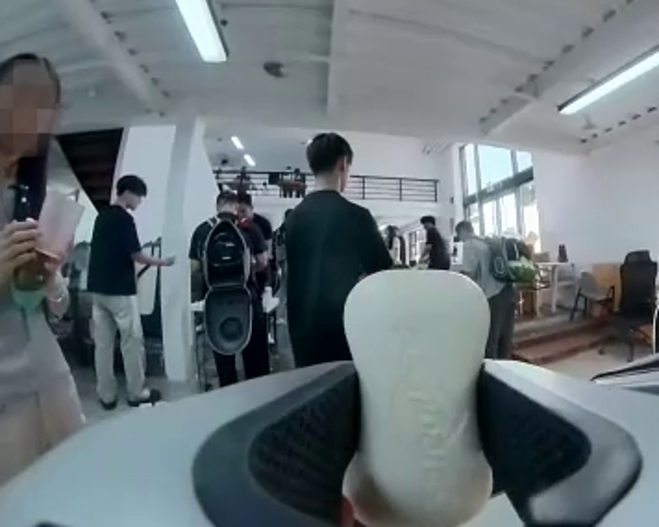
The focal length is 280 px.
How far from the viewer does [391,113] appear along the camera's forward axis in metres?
2.850

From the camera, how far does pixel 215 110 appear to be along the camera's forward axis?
2802 millimetres

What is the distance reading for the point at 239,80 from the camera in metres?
2.573

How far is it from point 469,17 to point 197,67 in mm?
2506

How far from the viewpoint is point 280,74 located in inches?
96.14

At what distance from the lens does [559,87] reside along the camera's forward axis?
67.13 inches

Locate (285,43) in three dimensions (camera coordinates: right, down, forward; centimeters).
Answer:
(-47.3, -178.6, 198.2)

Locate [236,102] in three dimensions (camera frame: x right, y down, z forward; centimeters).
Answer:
(-109.0, -167.5, 280.5)

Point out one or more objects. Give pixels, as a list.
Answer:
- soap (415,396)

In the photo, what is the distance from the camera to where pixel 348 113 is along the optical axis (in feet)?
9.348

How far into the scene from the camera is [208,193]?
314.6 centimetres

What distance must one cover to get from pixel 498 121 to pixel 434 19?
5.139 feet

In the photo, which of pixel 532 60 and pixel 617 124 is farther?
pixel 617 124

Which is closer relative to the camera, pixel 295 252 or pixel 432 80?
pixel 295 252

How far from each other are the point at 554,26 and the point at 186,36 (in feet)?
9.706

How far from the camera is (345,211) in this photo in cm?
108.5

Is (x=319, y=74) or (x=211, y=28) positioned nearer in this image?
(x=211, y=28)

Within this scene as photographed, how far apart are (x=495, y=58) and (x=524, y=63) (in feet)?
0.940
